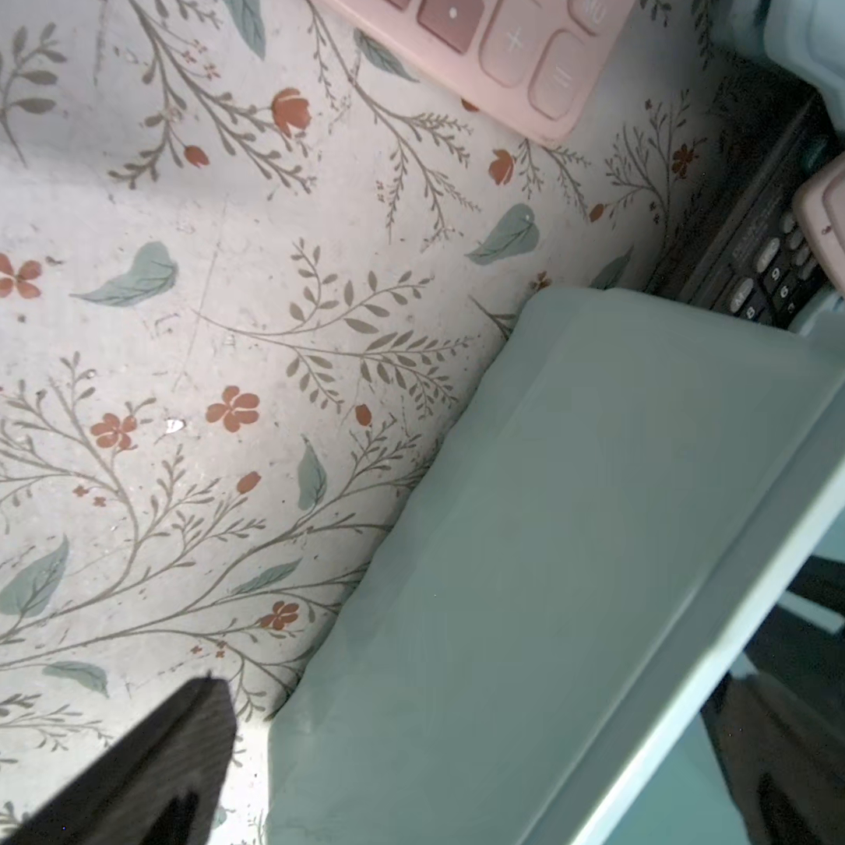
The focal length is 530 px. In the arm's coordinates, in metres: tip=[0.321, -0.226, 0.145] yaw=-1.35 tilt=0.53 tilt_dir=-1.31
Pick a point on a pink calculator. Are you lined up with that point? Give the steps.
Pink calculator: at (500, 15)
Where the gripper would land: (294, 410)
Error right in the picture ≈ 0.073 m
Error up in the picture ≈ 0.118 m
Picture right, in the arm's axes = (cos(yaw), sin(yaw)) = (cos(-1.35), sin(-1.35)) = (0.219, -0.976)
Picture up, in the arm's axes = (-sin(yaw), cos(yaw)) = (0.976, 0.219)
Move = error right × picture right + error up × picture up = 0.073 × (0.219, -0.976) + 0.118 × (0.976, 0.219) = (0.131, -0.045) m
New position = tip + move = (0.321, -0.226) + (0.131, -0.045) = (0.452, -0.271) m
Distance to move = √(0.131² + (-0.045)²) = 0.139 m
Lined up (within 0.02 m)? 0.139 ≥ 0.02, so no
